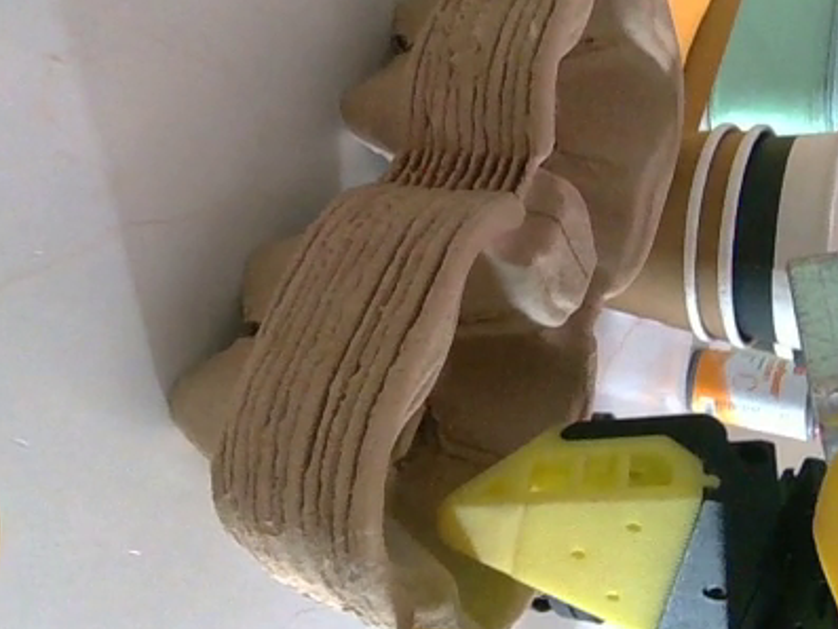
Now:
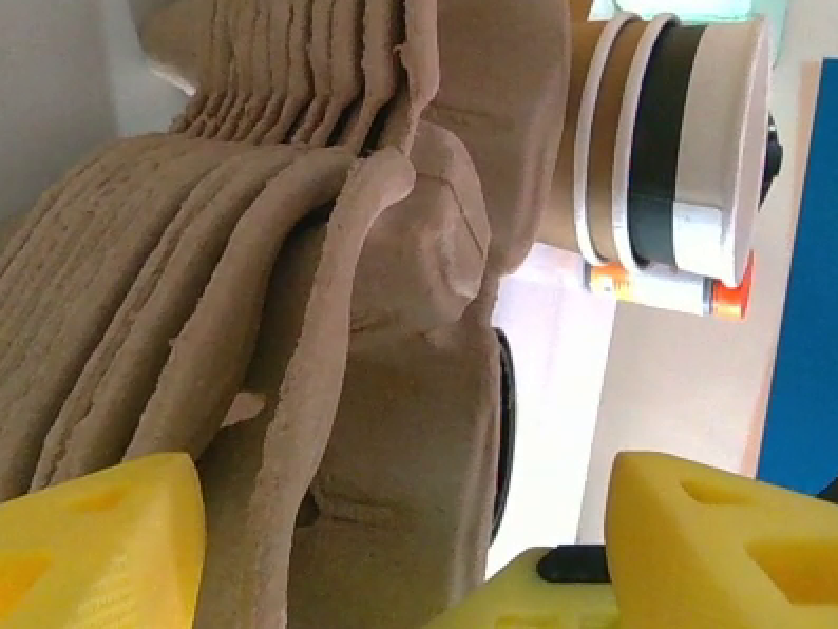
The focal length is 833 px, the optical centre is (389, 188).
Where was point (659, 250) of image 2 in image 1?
[761, 323]
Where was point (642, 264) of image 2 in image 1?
[746, 341]
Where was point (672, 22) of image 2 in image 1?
[767, 132]
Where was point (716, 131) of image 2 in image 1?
[808, 217]
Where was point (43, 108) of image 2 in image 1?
[278, 169]
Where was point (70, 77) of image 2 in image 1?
[298, 148]
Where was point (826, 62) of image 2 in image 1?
out of view
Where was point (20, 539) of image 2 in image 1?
on the gripper
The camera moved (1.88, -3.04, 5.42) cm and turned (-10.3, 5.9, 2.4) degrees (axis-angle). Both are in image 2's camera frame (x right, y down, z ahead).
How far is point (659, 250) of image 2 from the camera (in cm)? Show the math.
In image 1: (761, 323)
Lens distortion: small
With the camera's turn undone = (761, 323) rotated by (10.3, -5.9, -2.4) degrees = (661, 157)
Disparity in y = 157 − 250 = -93 px
Pixels from centre = 157 − 188 = -31 px
Depth = (focal length × move down − pixels from centre × move ahead) / disparity = (833 × (-3.04) − (-31) × 5.42) / (-93) = (-2532.32 − (-168.02)) / (-93) = -2364.3 / (-93) = 25.4 cm
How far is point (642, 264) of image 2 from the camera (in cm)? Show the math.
In image 1: (746, 341)
Lens distortion: small
With the camera's turn undone = (746, 341) rotated by (10.3, -5.9, -2.4) degrees = (647, 174)
Disparity in y = 174 − 264 = -90 px
Pixels from centre = 174 − 188 = -14 px
Depth = (focal length × move down − pixels from centre × move ahead) / disparity = (833 × (-3.04) − (-14) × 5.42) / (-90) = (-2532.32 − (-75.88)) / (-90) = -2456.44 / (-90) = 27.3 cm
